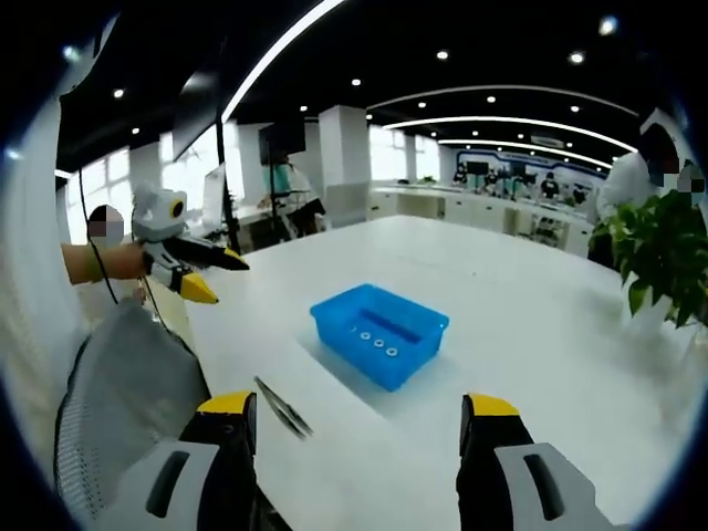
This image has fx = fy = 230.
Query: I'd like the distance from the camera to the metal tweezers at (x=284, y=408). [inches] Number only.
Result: 9.3
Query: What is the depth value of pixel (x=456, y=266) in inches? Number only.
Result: 23.3
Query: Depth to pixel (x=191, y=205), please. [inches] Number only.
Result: 125.7
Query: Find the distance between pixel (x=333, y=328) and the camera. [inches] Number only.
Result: 12.0
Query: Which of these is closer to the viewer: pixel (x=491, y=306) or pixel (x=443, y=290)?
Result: pixel (x=491, y=306)
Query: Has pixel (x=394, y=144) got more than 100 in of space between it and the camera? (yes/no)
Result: Yes.
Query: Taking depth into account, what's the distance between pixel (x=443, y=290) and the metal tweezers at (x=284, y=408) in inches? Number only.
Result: 15.1
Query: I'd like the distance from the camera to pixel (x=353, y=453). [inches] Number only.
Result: 7.4
